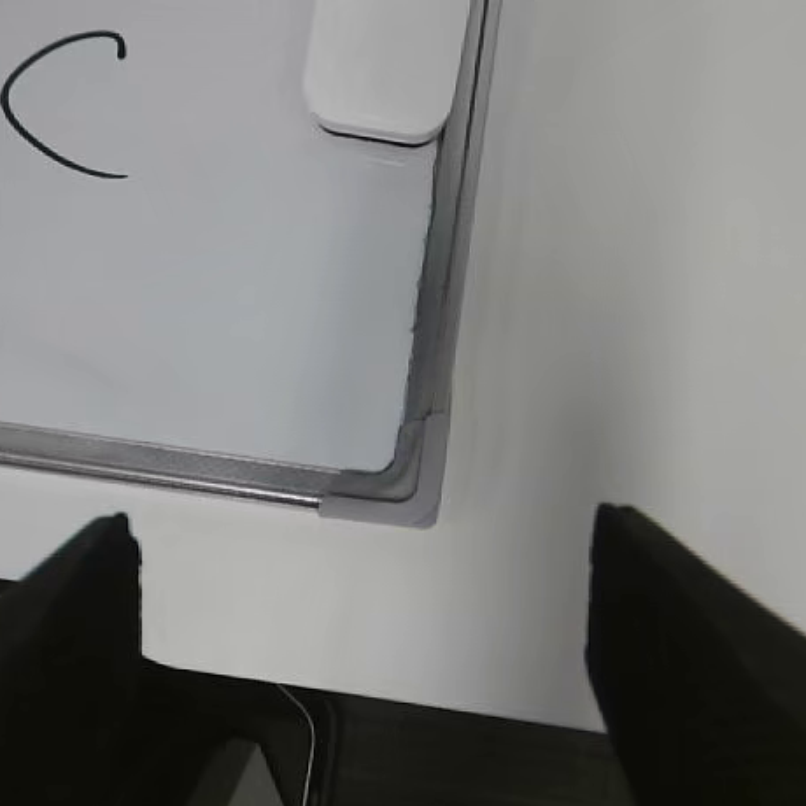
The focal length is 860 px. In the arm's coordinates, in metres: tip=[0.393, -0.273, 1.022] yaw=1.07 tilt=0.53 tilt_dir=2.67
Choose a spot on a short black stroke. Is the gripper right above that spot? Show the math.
Short black stroke: at (98, 34)
Spot straight below the gripper: (359, 510)
Error right in the image ≈ -0.116 m
Error up in the image ≈ 0.211 m
Image right, in the arm's axes = (cos(yaw), sin(yaw)) = (cos(1.07), sin(1.07)) = (0.480, 0.877)
Image up, in the arm's axes = (-sin(yaw), cos(yaw)) = (-0.877, 0.480)
Move = error right × image right + error up × image up = -0.116 × (0.480, 0.877) + 0.211 × (-0.877, 0.480) = (-0.241, 0.000) m
New position = tip + move = (0.393, -0.273) + (-0.241, 0.000) = (0.152, -0.273) m
Length of the move = √((-0.241)² + 0.000²) = 0.241 m
Lined up (within 0.02 m)? 0.241 ≥ 0.02, so no
